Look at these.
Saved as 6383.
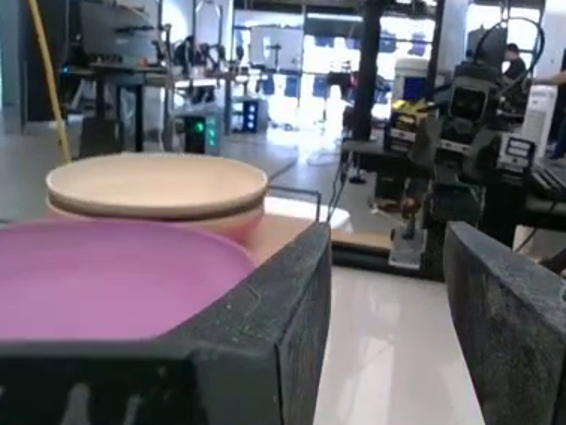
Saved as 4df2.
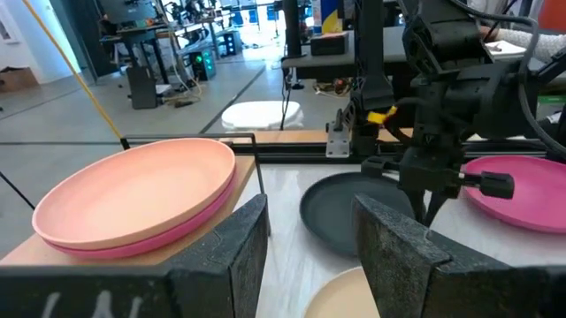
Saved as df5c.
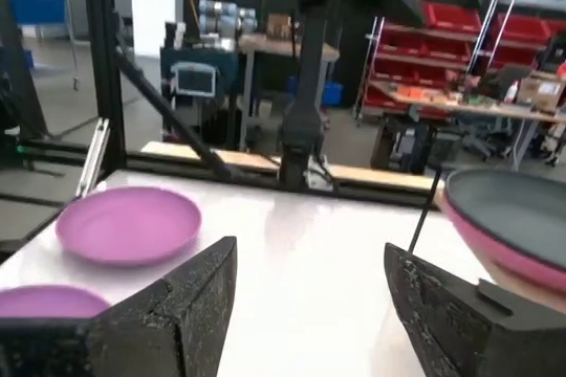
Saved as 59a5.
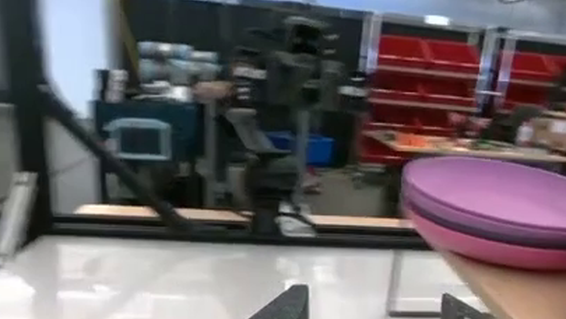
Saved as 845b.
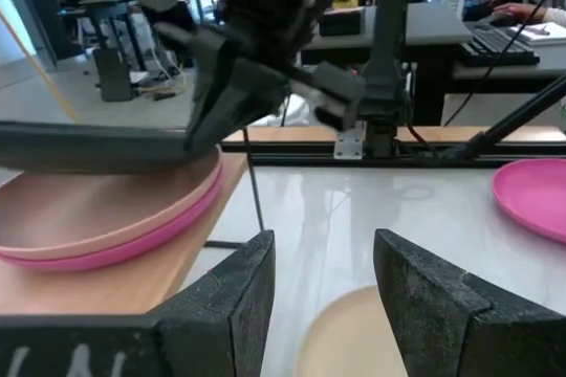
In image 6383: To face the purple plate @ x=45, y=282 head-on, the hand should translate twenty centimetres to the left and twelve centimetres down.
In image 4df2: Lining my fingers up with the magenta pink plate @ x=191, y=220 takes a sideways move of nine centimetres to the left.
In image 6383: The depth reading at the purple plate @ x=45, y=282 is thirty-one centimetres.
